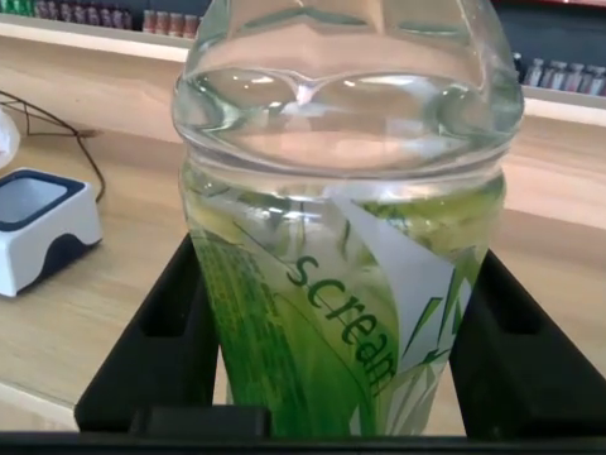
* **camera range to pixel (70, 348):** 30.8 cm
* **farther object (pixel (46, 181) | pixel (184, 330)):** pixel (46, 181)
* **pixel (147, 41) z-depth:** 59.2 cm
